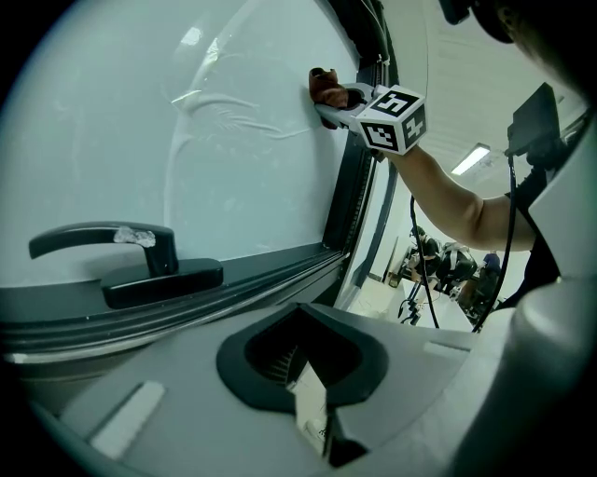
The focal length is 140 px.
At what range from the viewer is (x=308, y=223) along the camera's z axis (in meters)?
0.35

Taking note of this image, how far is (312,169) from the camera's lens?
0.29 m

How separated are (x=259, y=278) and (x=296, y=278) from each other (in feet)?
0.21

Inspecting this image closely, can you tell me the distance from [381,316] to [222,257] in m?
2.10

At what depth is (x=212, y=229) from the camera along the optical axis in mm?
165

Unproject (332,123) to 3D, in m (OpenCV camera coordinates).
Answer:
(0.075, -0.247, 0.252)

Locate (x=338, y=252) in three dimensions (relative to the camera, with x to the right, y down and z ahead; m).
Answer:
(0.118, 0.044, 0.402)

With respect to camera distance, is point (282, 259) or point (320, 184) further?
point (320, 184)

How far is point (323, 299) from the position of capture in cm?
50.4

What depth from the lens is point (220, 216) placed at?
0.17 m

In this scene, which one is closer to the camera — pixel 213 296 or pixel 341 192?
pixel 213 296

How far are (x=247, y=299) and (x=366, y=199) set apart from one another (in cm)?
40.5

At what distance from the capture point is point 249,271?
182mm

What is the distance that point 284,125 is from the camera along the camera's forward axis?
19.6cm

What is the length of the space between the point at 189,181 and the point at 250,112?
0.12m

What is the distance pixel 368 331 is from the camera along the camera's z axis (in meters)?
0.06

